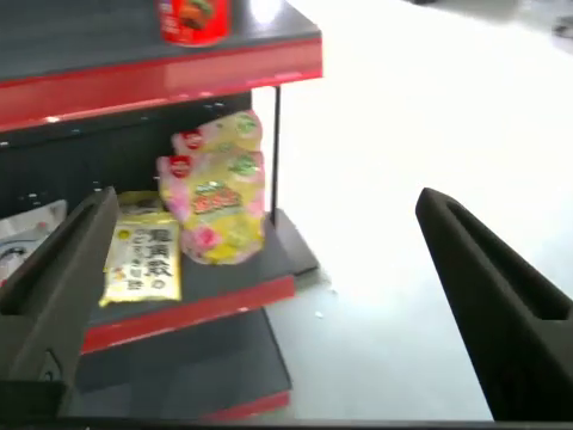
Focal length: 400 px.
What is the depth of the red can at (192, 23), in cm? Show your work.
Real size ≈ 6.2 cm
Edge pixels: (161, 23), (228, 23)
Size in the image = 228 − 161 = 67 px
Distance = focal length × real size ÷ size in the image = 400 × 6.2 ÷ 67 = 37.0 cm
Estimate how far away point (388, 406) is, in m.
1.050
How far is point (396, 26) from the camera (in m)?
2.624
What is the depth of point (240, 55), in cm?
37.6
